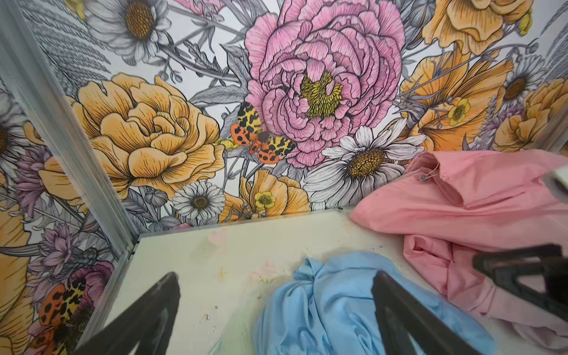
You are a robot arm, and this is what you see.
<question>Which gripper-frame move puts the fingers right at the cloth seen at <316, 318>? (Unit: mm)</question>
<answer>right by 66 mm, down by 255 mm and forward by 126 mm</answer>
